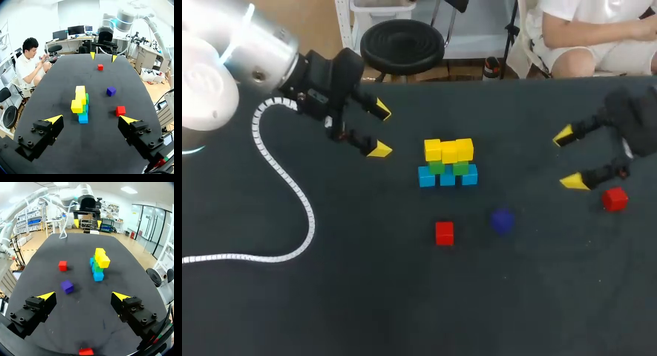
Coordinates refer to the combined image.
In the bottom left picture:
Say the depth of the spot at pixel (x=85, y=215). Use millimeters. 3147 mm.
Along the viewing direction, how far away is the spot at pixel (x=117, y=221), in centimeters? 374.1 cm.
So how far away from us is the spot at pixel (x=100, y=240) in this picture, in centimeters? 62.1 cm.
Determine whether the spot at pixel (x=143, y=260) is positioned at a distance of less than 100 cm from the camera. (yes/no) No.
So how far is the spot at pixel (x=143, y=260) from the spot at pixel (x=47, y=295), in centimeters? 280.6 cm.
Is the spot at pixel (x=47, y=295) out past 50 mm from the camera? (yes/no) Yes.
